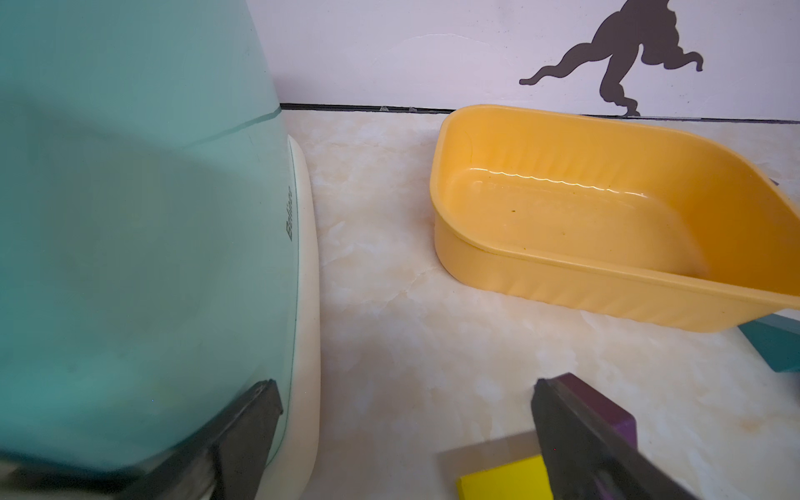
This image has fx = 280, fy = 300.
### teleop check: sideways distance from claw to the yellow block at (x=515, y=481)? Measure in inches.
Right by 2.1 inches.

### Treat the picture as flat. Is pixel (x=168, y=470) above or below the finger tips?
Below.

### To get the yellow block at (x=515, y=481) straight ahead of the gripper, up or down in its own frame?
Down.

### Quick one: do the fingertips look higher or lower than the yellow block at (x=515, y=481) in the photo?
Higher.

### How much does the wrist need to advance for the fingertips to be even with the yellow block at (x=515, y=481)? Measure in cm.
0.8 centimeters.

